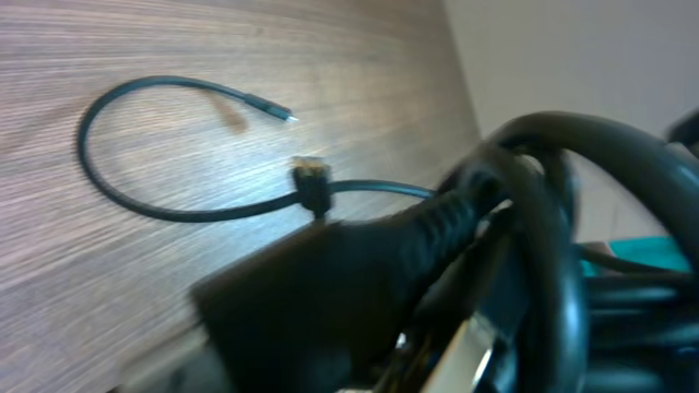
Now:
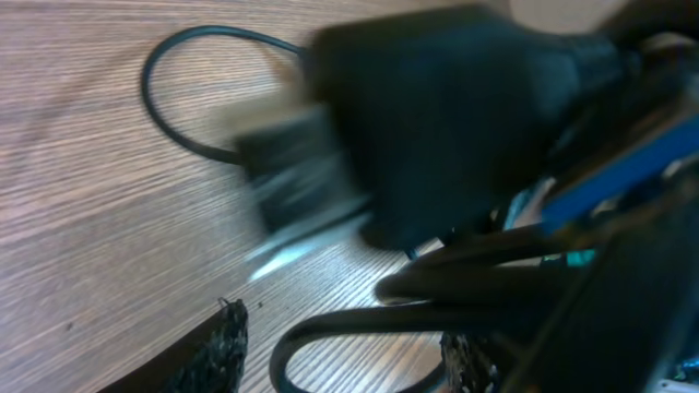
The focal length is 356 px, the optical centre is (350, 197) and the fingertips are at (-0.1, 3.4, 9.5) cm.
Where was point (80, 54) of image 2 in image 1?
[13, 114]
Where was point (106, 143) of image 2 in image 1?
[44, 203]
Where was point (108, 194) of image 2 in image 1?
[47, 256]
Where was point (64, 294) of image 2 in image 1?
[0, 365]
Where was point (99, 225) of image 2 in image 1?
[38, 288]
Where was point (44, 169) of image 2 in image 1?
out of view
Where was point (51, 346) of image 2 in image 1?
out of view
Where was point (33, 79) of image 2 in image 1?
out of view
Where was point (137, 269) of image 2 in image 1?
[81, 329]
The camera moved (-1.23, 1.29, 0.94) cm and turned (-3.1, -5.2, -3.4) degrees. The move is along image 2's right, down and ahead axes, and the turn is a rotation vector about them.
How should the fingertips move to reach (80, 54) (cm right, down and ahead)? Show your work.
Match in image 1: (13, 114)
Lens distortion: small
Without the rotation = (13, 114) rotated by (3.1, 5.2, 3.4) degrees = (71, 83)
Disparity in y = 83 - 54 = 29 px
Pixels from centre = 83 - 197 = -114 px
Depth = (focal length * move down - pixels from centre * move ahead) / disparity = (356 * 1.29 - (-114) * 0.94) / 29 = (459.24 - (-107.16)) / 29 = 566.4 / 29 = 19.5 cm
Right of the camera ~ -15.0 cm
Down from the camera ~ -8.0 cm
From the fingertips = (right, down, depth) - fingertips = (-15.0, -8.0, 19.5) - (-0.1, 3.4, 9.5) = (-14.9, -11.4, 10.0) cm
Between the fingers? no
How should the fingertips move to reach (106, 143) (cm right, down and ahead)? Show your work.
Match in image 1: (44, 203)
Lens distortion: small
Without the rotation = (44, 203) rotated by (3.1, 5.2, 3.4) degrees = (96, 168)
Disparity in y = 168 - 143 = 25 px
Pixels from centre = 168 - 197 = -29 px
Depth = (focal length * move down - pixels from centre * move ahead) / disparity = (356 * 1.29 - (-29) * 0.94) / 25 = (459.24 - (-27.26)) / 25 = 486.5 / 25 = 19.5 cm
Right of the camera ~ -13.6 cm
Down from the camera ~ -3.0 cm
From the fingertips = (right, down, depth) - fingertips = (-13.6, -3.0, 19.5) - (-0.1, 3.4, 9.5) = (-13.5, -6.4, 10.0) cm
Between the fingers? no
